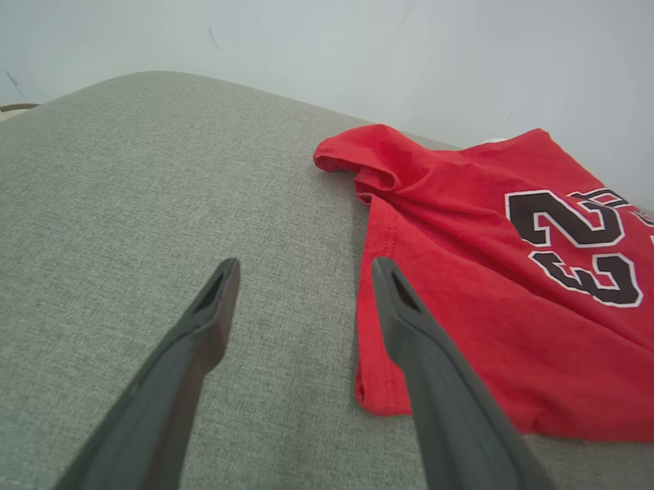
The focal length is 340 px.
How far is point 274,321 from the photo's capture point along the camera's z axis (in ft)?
0.543

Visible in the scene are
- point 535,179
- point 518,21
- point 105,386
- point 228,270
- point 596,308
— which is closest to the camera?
point 228,270

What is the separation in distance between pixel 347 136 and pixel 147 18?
51.5cm

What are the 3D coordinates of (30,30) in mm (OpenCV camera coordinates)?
(-550, -401, 534)

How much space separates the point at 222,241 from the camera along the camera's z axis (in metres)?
0.191

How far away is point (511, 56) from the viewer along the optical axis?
1.688 feet

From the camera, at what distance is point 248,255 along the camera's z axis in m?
0.188

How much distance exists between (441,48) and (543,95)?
0.608ft

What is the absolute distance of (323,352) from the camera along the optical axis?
0.162m

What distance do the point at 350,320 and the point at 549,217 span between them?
0.165 meters

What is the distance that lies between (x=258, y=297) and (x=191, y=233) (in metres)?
0.058

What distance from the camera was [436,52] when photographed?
520 millimetres

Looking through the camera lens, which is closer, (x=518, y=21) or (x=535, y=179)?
(x=535, y=179)

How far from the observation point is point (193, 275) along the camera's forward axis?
0.561ft

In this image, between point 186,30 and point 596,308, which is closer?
point 596,308

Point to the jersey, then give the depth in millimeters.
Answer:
(513,286), 192 millimeters

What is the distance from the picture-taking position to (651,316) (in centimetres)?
21.1

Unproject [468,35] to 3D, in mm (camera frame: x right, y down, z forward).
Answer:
(214, -318, 502)
